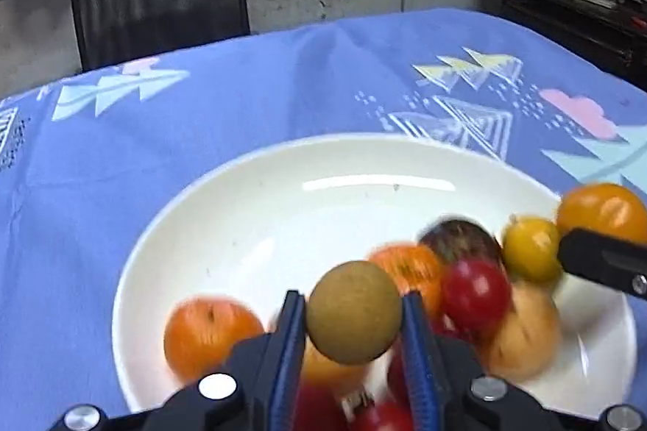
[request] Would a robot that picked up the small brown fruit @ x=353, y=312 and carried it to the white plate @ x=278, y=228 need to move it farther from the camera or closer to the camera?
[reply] Farther
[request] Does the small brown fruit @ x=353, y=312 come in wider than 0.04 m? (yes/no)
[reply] No
